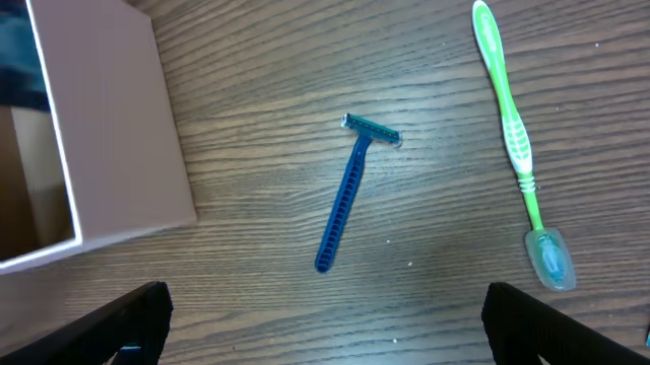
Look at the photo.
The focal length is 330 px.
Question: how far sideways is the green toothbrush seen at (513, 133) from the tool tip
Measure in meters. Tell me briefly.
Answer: That's 0.119 m to the right.

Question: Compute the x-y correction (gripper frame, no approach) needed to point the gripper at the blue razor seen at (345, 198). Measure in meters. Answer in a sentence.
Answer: Move the gripper 0.016 m to the right and 0.040 m down.

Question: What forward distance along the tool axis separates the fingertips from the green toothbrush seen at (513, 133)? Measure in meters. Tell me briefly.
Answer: 0.127 m.

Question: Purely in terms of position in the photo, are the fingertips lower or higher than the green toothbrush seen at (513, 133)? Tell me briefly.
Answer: The fingertips are lower in the photo.

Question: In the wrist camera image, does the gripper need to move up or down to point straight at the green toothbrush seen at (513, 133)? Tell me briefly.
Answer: Needs to go up.

